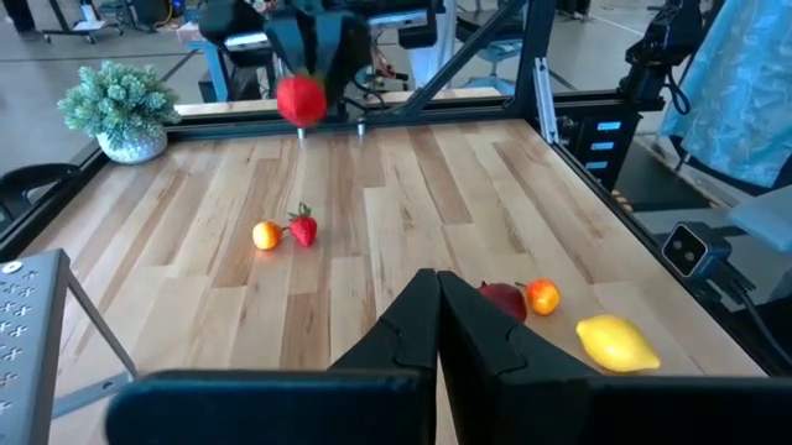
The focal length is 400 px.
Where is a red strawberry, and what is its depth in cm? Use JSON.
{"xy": [303, 223], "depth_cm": 46.5}
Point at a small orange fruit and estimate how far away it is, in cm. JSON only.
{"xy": [267, 233], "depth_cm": 45.9}
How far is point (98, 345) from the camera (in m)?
0.362
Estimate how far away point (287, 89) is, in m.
0.251
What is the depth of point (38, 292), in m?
0.229
